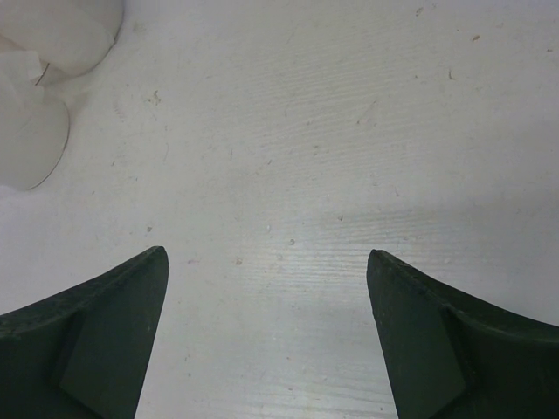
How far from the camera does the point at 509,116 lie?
227mm

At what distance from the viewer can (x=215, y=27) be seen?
0.347 metres

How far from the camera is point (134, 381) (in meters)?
0.114

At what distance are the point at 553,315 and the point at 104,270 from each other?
32.6 centimetres

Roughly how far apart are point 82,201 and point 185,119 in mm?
134

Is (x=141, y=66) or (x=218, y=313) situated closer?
(x=218, y=313)

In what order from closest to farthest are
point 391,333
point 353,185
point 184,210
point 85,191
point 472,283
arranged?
1. point 391,333
2. point 472,283
3. point 353,185
4. point 184,210
5. point 85,191

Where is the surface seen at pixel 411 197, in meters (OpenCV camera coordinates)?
(0.083, -0.007, 0.239)

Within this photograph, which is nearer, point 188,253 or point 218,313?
point 218,313

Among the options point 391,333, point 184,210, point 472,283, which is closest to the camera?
point 391,333

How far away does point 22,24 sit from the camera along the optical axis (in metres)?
0.341

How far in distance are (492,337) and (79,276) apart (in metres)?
0.354

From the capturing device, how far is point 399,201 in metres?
0.242

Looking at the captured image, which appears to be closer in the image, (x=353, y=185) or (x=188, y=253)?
(x=353, y=185)

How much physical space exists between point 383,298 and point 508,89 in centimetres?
17.9

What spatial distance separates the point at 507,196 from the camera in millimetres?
218

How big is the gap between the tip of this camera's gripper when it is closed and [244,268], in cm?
13.0

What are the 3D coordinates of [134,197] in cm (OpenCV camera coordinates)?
(-13.0, -1.1, 33.7)

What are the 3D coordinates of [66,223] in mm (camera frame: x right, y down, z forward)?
(-208, 14, 366)

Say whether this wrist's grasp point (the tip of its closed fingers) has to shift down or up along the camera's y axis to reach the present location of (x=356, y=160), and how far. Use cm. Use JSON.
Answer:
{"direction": "up", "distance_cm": 5.2}

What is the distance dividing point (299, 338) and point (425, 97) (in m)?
0.179

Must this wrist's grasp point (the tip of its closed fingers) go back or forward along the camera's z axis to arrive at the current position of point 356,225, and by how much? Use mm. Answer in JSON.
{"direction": "forward", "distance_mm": 100}

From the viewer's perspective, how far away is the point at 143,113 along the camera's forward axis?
0.358m

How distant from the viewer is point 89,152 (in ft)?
1.239

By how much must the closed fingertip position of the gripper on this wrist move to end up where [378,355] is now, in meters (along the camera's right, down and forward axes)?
(0.064, 0.069, 0.076)

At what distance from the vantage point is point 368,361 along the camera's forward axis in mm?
227

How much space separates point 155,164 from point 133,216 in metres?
0.050
